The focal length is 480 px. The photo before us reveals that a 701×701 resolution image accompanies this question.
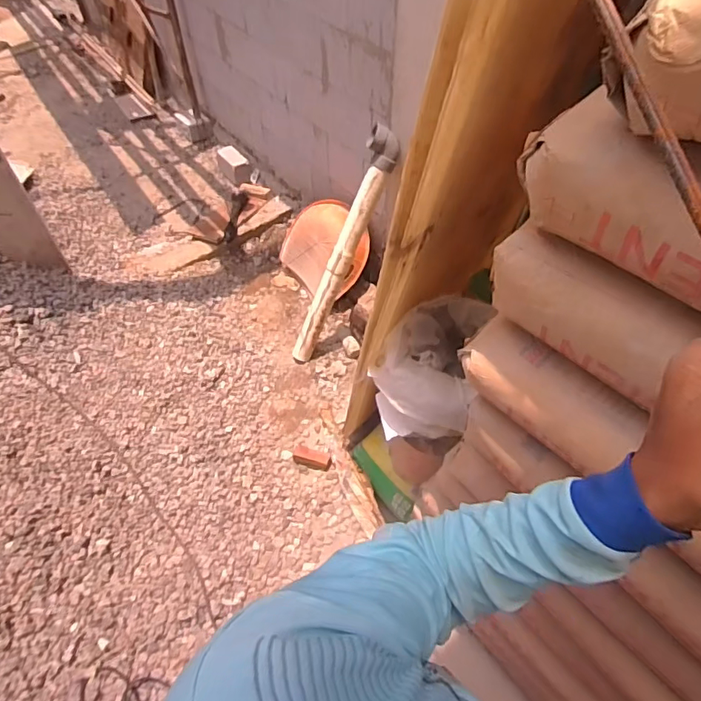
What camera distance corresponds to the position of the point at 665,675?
2.447ft

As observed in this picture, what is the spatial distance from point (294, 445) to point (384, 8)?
1425 mm

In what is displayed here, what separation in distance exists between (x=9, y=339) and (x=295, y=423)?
100.7 centimetres

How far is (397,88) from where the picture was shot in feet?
4.977

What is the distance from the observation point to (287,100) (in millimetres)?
2205

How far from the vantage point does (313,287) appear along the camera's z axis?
7.133 feet

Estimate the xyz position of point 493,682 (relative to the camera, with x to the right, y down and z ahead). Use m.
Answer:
(0.380, 0.880, 1.285)

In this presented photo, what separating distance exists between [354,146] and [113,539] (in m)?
1.623

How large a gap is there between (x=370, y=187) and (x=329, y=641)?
157.6cm

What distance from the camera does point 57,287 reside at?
1.877 m

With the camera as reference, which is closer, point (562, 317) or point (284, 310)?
point (562, 317)

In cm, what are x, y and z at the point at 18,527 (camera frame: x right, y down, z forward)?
(-84.1, 44.8, 122.8)

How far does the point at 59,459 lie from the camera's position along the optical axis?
1398mm

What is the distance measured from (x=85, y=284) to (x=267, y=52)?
128.8 centimetres

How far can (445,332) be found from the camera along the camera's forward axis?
118.3cm

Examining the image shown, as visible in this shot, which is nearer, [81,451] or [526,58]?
[526,58]

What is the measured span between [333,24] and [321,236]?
2.443 feet

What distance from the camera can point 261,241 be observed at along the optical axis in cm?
256.6

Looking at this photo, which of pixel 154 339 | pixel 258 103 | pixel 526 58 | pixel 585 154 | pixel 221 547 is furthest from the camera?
pixel 258 103

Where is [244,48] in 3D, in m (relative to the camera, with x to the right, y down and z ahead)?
(-0.509, -1.454, 2.332)

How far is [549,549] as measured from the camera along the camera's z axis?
32.3 centimetres

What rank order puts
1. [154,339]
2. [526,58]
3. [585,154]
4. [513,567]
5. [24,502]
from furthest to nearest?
[154,339]
[24,502]
[526,58]
[585,154]
[513,567]
